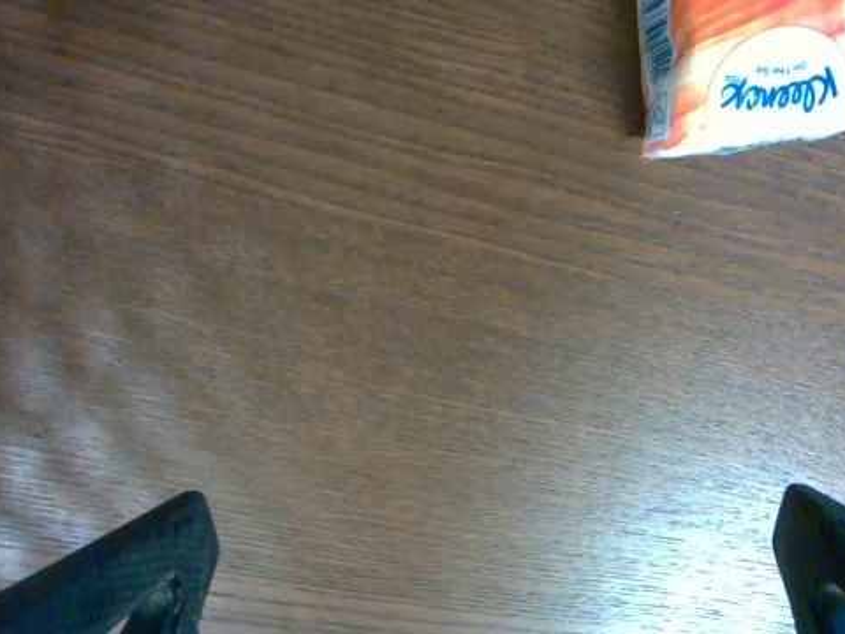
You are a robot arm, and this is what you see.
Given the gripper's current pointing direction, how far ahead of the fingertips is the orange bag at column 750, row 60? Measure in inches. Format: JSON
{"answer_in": 3.3}
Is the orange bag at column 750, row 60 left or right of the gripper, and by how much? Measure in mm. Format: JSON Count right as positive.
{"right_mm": 63}
